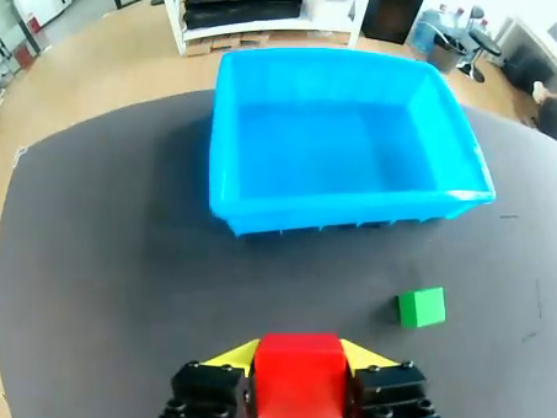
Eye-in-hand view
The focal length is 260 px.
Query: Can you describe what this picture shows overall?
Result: A gripper with yellow fingertips holds a red block at the bottom of the view, above a dark grey table. An empty blue plastic bin and a small green block sit on the table. Behind it are a light brown floor, a white shelf-like unit and assorted items around the room.
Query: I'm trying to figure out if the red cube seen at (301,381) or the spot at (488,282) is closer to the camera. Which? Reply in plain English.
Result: Between the red cube seen at (301,381) and the spot at (488,282), the one more in the foreground is the red cube seen at (301,381).
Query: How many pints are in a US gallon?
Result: 8 pints
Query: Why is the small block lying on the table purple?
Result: It isn't purple; it's green.
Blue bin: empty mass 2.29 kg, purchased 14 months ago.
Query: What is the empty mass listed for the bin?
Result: The bin's listed empty mass is 2.29 kg.
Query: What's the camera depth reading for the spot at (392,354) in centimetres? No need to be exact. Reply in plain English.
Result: The depth of the spot at (392,354) is 18 cm.
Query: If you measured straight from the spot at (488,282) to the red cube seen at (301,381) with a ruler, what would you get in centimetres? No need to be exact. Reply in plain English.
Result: The spot at (488,282) and the red cube seen at (301,381) are 25 cm apart.
